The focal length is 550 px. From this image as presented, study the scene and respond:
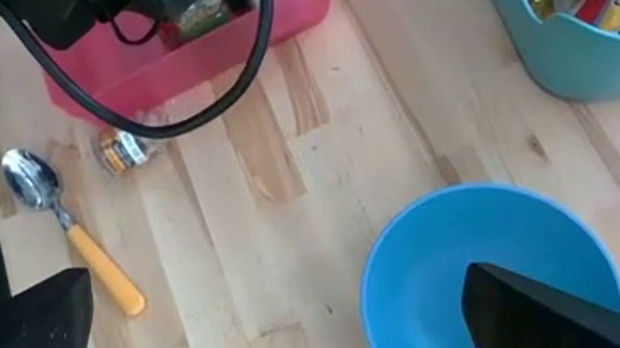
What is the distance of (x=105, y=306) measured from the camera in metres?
0.438

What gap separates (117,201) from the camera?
1.529 ft

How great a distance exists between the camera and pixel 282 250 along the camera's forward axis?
0.438 metres

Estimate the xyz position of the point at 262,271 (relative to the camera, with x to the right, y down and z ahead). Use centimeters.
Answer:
(-3.8, 7.7, 43.5)

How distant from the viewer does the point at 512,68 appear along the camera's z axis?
0.465 m

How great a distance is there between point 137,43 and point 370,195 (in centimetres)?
24.5

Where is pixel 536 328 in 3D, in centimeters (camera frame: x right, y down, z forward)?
(3.5, 2.4, 9.1)

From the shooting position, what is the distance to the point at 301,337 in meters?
0.416

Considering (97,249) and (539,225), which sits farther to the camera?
(97,249)

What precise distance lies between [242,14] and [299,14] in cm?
4.9

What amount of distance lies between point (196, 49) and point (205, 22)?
22mm

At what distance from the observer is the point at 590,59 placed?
0.371 meters

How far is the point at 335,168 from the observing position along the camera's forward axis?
1.492 feet

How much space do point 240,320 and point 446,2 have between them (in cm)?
31.5

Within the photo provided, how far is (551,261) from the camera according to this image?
1.250 feet

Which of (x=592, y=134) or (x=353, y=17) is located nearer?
(x=592, y=134)

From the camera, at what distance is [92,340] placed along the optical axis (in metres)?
0.430

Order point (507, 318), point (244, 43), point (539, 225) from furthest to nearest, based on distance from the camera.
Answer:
point (244, 43)
point (539, 225)
point (507, 318)

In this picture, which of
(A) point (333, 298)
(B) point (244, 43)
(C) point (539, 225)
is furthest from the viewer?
(B) point (244, 43)

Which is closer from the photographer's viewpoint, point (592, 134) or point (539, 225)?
point (539, 225)

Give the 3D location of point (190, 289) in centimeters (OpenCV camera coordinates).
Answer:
(-9.8, 9.4, 43.5)

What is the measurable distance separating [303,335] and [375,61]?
23.3cm

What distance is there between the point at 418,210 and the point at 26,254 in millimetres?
337
